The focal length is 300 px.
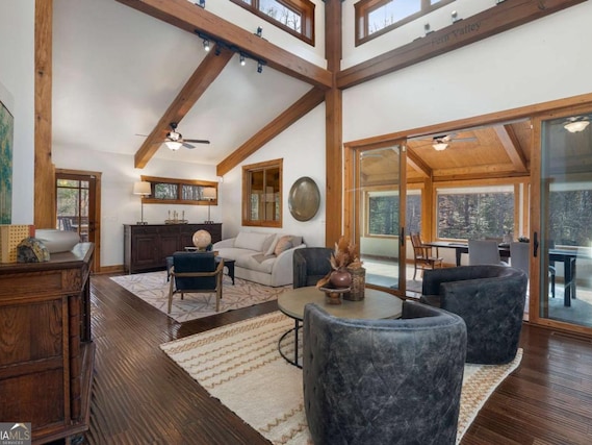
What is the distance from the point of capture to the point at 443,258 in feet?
24.3

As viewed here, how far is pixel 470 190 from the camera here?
7640mm

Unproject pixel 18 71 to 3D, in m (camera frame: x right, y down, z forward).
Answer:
(-2.04, -1.11, 2.23)

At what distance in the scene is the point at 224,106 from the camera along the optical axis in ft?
19.4

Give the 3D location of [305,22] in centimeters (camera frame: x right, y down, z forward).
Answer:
(16, -343, 519)

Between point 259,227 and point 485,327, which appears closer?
point 485,327

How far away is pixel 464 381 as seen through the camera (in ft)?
7.48

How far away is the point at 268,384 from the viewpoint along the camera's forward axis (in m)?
2.25

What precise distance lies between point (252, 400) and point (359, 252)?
11.8ft

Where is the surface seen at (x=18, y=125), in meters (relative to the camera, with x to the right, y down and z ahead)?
(-2.06, -0.72, 2.25)

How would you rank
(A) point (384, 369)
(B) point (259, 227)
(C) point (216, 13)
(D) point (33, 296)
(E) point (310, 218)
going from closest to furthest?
(A) point (384, 369) < (D) point (33, 296) < (C) point (216, 13) < (E) point (310, 218) < (B) point (259, 227)

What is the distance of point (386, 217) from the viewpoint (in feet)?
15.9

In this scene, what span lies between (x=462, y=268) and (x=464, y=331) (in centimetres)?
186

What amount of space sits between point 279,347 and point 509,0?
4.54 meters

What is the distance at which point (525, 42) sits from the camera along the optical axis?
3.43 metres

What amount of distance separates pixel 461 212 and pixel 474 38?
4993mm

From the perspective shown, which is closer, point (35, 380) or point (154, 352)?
point (35, 380)

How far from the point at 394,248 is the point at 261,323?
7.99ft

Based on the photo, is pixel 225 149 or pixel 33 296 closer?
pixel 33 296

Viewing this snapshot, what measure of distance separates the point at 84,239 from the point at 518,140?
29.8 feet

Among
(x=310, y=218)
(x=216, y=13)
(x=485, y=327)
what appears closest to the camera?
(x=485, y=327)

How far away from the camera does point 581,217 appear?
10.7ft

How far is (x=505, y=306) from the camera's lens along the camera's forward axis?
2494 millimetres
